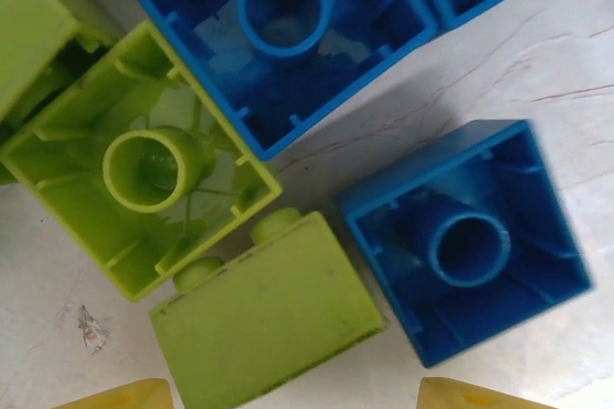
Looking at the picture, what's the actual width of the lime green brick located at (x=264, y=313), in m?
0.020 m

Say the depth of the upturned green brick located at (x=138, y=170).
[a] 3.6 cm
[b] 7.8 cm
b

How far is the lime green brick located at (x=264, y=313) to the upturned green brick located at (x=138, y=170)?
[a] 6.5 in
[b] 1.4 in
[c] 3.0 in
b

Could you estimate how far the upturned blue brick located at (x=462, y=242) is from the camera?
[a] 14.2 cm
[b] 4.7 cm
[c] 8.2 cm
c

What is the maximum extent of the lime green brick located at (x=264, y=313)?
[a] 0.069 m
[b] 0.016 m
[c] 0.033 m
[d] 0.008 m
c

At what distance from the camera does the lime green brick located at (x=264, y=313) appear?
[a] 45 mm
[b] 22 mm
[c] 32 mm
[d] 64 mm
d

